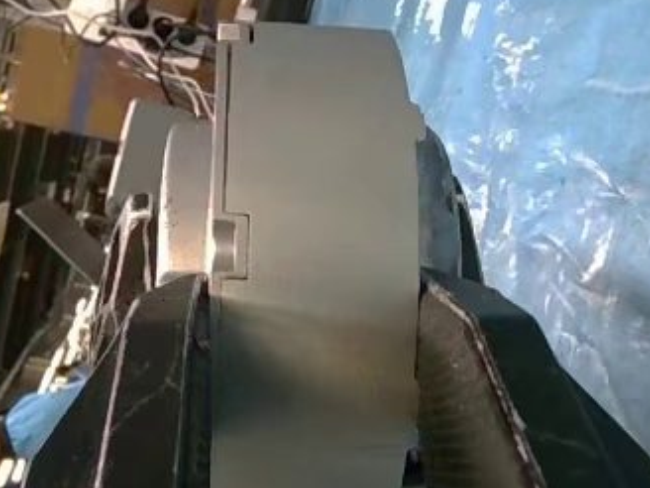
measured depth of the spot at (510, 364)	7.7 cm
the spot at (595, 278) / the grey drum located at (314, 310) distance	17.5 cm
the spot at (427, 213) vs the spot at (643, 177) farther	The spot at (643, 177)
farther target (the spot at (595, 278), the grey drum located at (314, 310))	The spot at (595, 278)
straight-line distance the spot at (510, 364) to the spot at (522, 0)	30.1 cm
